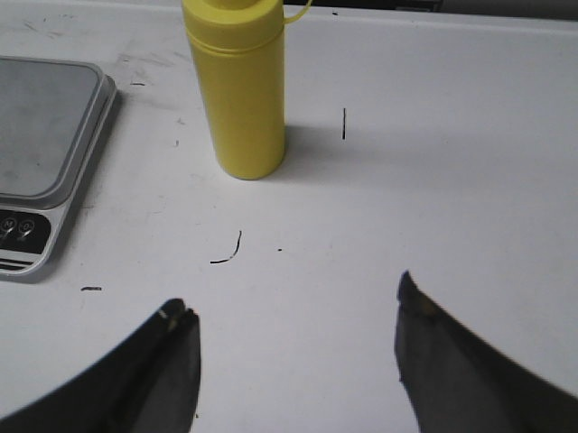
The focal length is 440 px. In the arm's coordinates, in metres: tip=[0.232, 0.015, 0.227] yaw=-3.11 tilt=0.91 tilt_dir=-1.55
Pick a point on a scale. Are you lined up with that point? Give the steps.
Scale: at (55, 103)
Spot straight below the gripper: (298, 420)
Offset right in the image ~ -0.200 m
Offset up in the image ~ 0.244 m
Image right, in the arm's axes = (cos(yaw), sin(yaw)) = (cos(-3.11), sin(-3.11)) = (-1.000, -0.032)
Image up, in the arm's axes = (-sin(yaw), cos(yaw)) = (0.032, -1.000)
Move = offset right * image right + offset up * image up = -0.200 * (-1.000, -0.032) + 0.244 * (0.032, -1.000) = (0.208, -0.238) m
New position = tip + move = (0.232, 0.015) + (0.208, -0.238) = (0.440, -0.223) m
Distance to move = sqrt(0.208**2 + (-0.238)**2) = 0.316 m
Lined up (within 0.02 m)? 0.316 >= 0.02, so no
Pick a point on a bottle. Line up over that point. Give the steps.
Bottle: at (236, 35)
Spot straight below the gripper: (298, 420)
Offset right in the image ~ -0.030 m
Offset up in the image ~ 0.185 m
Image right, in the arm's axes = (cos(yaw), sin(yaw)) = (cos(-3.11), sin(-3.11)) = (-1.000, -0.032)
Image up, in the arm's axes = (-sin(yaw), cos(yaw)) = (0.032, -1.000)
Move = offset right * image right + offset up * image up = -0.030 * (-1.000, -0.032) + 0.185 * (0.032, -1.000) = (0.036, -0.184) m
New position = tip + move = (0.232, 0.015) + (0.036, -0.184) = (0.268, -0.169) m
Distance to move = sqrt(0.036**2 + (-0.184)**2) = 0.187 m
Lined up to begin with (within 0.02 m)? 0.187 >= 0.02, so no
